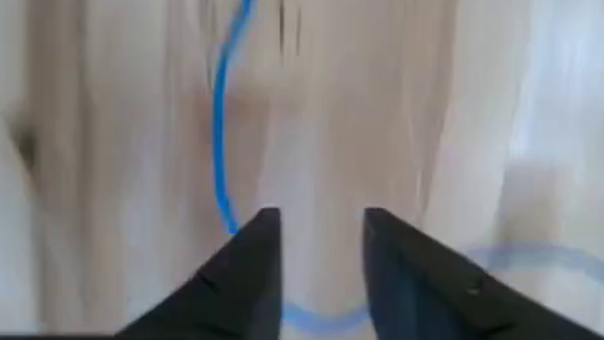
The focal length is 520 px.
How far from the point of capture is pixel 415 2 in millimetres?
161

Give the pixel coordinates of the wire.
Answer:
(221,78)

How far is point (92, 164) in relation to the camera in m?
0.125

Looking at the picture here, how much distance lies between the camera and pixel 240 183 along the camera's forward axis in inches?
5.79

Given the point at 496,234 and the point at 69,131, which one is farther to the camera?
the point at 496,234

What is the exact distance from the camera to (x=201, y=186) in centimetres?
14.1

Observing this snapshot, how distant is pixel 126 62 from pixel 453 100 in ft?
0.364

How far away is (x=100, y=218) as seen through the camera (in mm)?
129

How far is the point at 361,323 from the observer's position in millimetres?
185

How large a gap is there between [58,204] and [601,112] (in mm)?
216

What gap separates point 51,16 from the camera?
4.41 inches

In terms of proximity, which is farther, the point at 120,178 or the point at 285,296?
the point at 285,296

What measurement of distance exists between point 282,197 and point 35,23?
8.0cm

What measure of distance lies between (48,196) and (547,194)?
191mm

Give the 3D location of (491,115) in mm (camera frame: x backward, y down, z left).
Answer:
(-192, -20, -69)

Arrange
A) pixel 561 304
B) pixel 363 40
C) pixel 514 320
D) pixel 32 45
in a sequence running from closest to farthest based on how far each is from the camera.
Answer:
pixel 514 320 < pixel 32 45 < pixel 363 40 < pixel 561 304

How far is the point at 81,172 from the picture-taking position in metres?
0.124

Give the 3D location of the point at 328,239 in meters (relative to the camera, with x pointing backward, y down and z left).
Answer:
(-0.168, 0.022, -0.008)
